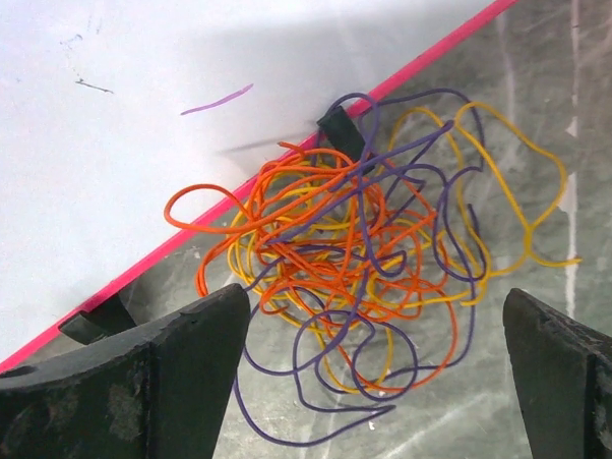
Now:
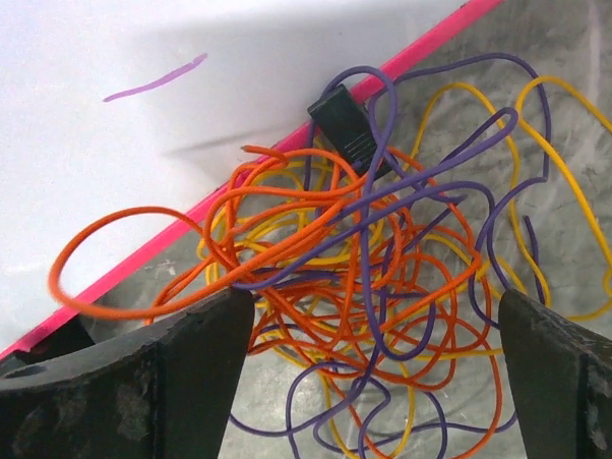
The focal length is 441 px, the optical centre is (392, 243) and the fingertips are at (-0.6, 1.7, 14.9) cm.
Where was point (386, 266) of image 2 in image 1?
[371, 239]
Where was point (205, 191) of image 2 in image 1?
[241, 181]
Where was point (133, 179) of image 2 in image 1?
[192, 171]
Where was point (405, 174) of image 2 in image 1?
[382, 171]
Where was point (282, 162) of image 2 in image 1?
[298, 158]
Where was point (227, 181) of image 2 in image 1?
[257, 173]
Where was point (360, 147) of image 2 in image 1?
[352, 148]
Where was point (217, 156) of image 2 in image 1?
[250, 156]
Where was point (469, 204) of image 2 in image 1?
[428, 195]
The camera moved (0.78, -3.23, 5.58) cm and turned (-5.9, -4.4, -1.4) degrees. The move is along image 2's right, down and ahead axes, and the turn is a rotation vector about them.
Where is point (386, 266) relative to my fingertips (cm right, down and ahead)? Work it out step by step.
Same point in image 1: (371, 239)
Lens distortion: small
With the camera's turn undone = (371, 239) rotated by (5.9, 4.4, 1.4) degrees = (406, 193)
Shift in y = 193 - 266 = -73 px
Pixels from centre = 193 - 243 = -50 px
Depth = (focal length * move down - pixels from centre * move ahead) / shift = (441 * (-3.23) - (-50) * 5.58) / (-73) = (-1424.43 - (-279)) / (-73) = -1145.43 / (-73) = 15.7 cm
Right of the camera = (x - centre x) * depth / focal length = (386 - 392) * 15.7 / 441 = -0.2 cm
Down from the camera = (y - centre y) * depth / focal length = (266 - 243) * 15.7 / 441 = 0.8 cm
Offset = (right, down, depth) - fingertips = (-0.2, 0.8, 15.7) - (-0.6, 1.7, 14.9) = (0.4, -0.9, 0.8) cm
Would the fingertips close on that exact spot? maybe
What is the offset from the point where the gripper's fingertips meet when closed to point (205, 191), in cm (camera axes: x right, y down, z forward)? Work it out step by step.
Same point in image 1: (241, 181)
Lens distortion: small
With the camera's turn undone = (241, 181) rotated by (5.9, 4.4, 1.4) degrees = (277, 133)
Shift in x = 277 - 205 = 72 px
Pixels from centre = 277 - 392 = -115 px
Depth = (focal length * move right - pixels from centre * move ahead) / shift = (441 * 0.78 - (-115) * 5.58) / 72 = (343.98 - (-641.7)) / 72 = 985.68 / 72 = 13.7 cm
Right of the camera = (x - centre x) * depth / focal length = (205 - 392) * 13.7 / 441 = -5.8 cm
Down from the camera = (y - centre y) * depth / focal length = (191 - 243) * 13.7 / 441 = -1.6 cm
Offset = (right, down, depth) - fingertips = (-5.8, -1.6, 13.7) - (-0.6, 1.7, 14.9) = (-5.2, -3.3, -1.2) cm
Would the fingertips close on that exact spot? no
